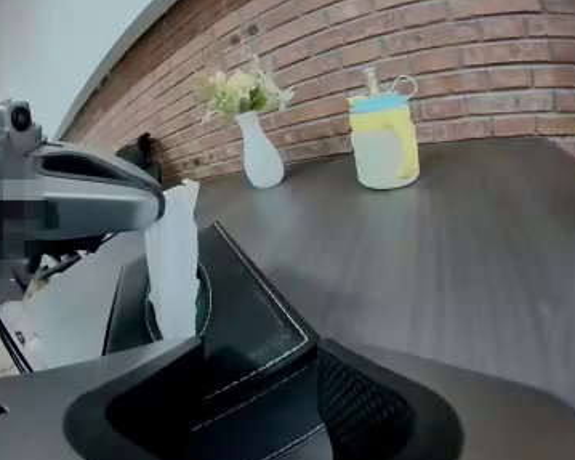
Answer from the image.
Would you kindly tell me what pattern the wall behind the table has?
It has a pattern of reddish-brown bricks in rows with lighter mortar lines between them.

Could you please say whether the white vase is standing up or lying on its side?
Standing upright

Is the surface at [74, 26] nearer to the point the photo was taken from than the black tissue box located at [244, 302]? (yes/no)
No

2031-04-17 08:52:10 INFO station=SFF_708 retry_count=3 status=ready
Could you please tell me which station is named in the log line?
SFF_708

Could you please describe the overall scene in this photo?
A robot arm on the left is gripping a white tissue that comes out of a black, leather-look box with pale stitching. Behind it, on a dark tabletop, are a white vase of flowers and a yellow bottle with a blue top. A brick wall runs along the back, and dark gripper fingers show at the bottom edge.

